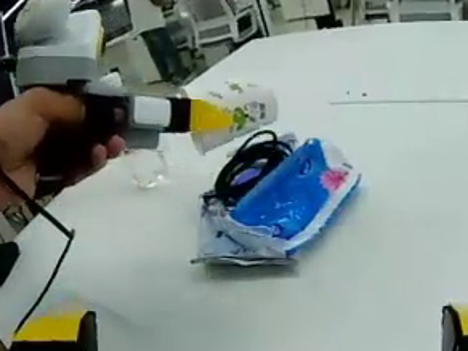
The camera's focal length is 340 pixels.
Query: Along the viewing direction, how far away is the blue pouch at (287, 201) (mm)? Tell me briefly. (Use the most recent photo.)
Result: Depth: 335 mm.
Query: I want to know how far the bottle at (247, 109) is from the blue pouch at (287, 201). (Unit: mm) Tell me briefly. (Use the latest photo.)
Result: Approximately 110 mm.
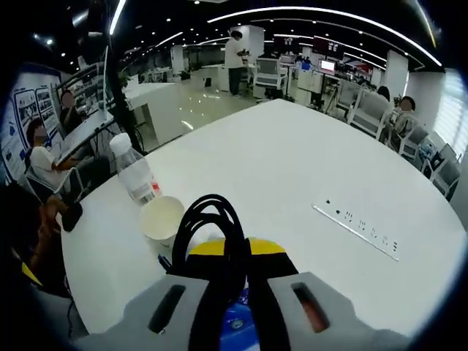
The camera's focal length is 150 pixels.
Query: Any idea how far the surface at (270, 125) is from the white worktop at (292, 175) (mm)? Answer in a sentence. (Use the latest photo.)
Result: I'd say 273 mm.
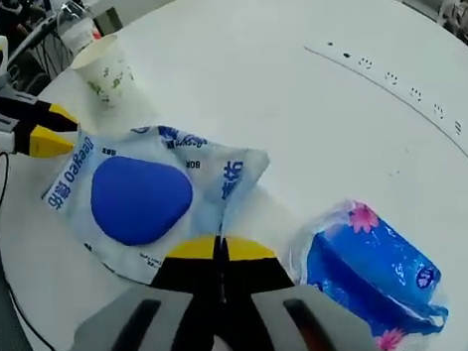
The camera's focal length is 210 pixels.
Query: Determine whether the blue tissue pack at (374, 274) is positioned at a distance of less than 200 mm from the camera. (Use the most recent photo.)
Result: Yep
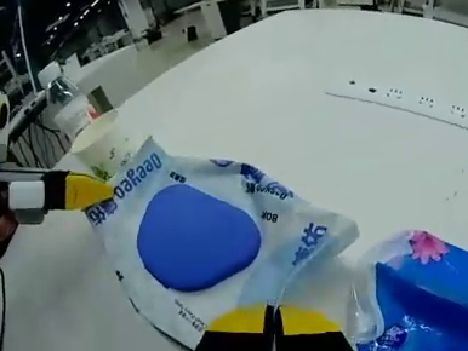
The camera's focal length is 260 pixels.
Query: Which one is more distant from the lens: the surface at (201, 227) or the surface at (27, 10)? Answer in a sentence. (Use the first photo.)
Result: That would be the surface at (201, 227).
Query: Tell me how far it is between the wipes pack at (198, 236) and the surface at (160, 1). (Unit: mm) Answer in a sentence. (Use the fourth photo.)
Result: It comes to 6135 mm.
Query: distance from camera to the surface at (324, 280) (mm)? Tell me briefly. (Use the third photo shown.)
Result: 116 mm from the camera.
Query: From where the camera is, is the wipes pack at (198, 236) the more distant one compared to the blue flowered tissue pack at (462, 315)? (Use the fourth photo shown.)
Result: Yep
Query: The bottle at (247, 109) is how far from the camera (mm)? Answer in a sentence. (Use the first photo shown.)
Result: I'd estimate 271 mm.
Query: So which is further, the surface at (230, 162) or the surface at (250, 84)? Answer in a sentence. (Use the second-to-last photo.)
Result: The surface at (250, 84), it's more distant.
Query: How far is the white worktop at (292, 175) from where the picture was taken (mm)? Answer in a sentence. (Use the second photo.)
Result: It's about 358 mm away.
